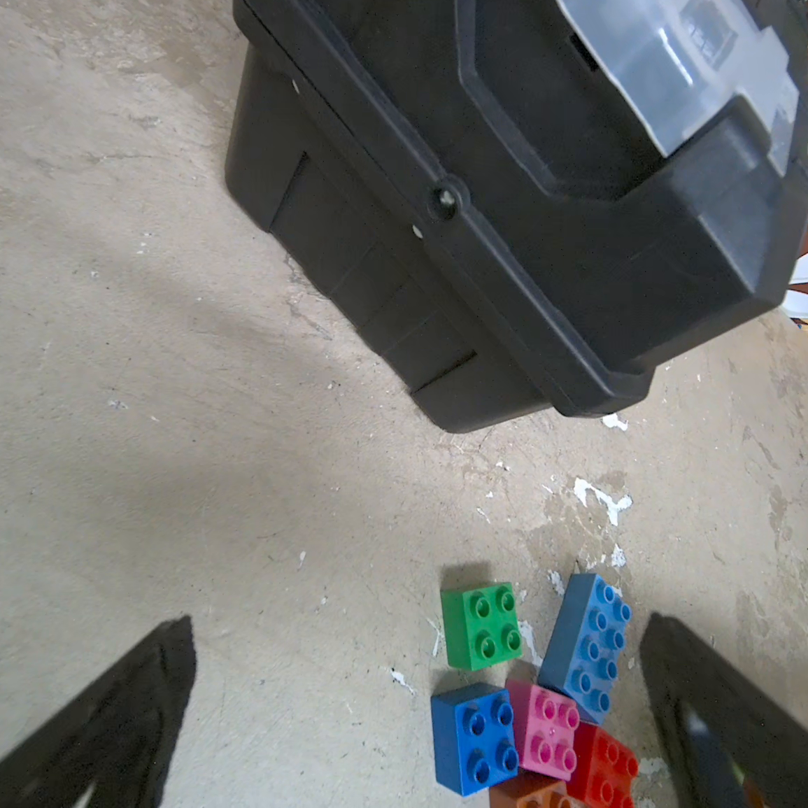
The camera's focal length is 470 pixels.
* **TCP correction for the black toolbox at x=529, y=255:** 36 mm right / 50 mm up
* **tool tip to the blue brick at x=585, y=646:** 194 mm
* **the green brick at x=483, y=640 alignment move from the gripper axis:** 27 mm right / 109 mm down
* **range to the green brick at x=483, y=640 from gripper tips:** 138 mm
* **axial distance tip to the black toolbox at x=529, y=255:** 102 mm
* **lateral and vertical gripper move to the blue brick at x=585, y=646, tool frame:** 85 mm right / 142 mm down
